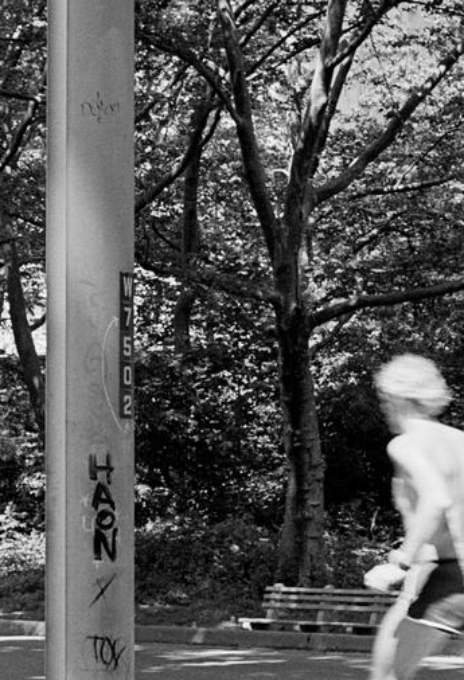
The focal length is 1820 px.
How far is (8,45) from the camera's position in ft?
86.8

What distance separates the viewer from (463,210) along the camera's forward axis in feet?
83.9

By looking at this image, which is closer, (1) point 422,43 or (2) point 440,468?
(2) point 440,468

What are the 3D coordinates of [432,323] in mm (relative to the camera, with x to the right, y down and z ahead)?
(3206, -271, 29117)

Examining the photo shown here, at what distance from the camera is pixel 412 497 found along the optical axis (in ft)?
24.5

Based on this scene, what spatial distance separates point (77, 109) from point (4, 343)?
40387mm

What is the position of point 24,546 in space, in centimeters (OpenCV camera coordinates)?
(-332, 331, 2926)

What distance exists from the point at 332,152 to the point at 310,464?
6.88m

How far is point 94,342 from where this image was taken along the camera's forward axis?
14.8 feet

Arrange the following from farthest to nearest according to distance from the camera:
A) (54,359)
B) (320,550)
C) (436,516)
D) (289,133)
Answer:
1. (289,133)
2. (320,550)
3. (436,516)
4. (54,359)

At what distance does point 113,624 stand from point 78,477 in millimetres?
372

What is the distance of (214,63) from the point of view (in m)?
24.4

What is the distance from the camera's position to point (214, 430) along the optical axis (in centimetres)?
3095

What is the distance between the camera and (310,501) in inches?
954

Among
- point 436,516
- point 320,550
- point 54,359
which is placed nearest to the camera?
point 54,359

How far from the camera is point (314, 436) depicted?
24080 millimetres

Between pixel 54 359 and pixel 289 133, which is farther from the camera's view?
pixel 289 133

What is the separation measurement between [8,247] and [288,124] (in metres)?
4.97

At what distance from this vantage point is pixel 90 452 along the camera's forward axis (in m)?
4.46

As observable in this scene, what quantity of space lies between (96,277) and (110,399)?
31 centimetres

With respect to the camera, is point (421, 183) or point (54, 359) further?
point (421, 183)

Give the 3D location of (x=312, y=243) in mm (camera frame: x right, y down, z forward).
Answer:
(1148, -1369, 25835)

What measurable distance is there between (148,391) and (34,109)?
5.13 m
